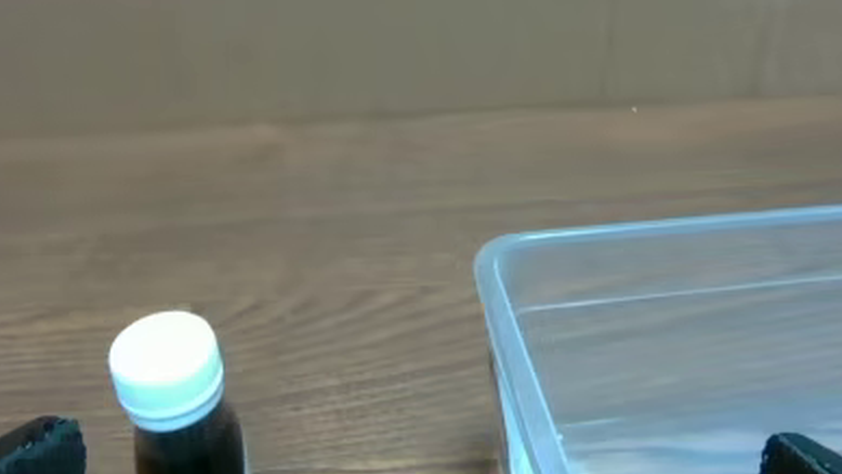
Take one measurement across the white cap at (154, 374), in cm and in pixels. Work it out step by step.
Physical size ≈ 2.8 cm
Endpoints: (116, 384), (219, 358)
Apparent size = √((219 - 116)² + (384 - 358)²) = 106 px
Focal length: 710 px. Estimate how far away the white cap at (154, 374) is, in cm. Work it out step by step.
Distance from the camera = focal length × physical size / apparent size = 710 × 2.8 / 106 = 18.8 cm
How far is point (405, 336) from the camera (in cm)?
36.9
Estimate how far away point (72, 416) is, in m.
0.33
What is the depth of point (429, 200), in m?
0.49
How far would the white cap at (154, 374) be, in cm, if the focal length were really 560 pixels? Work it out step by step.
Distance from the camera = focal length × physical size / apparent size = 560 × 2.8 / 106 = 14.8 cm
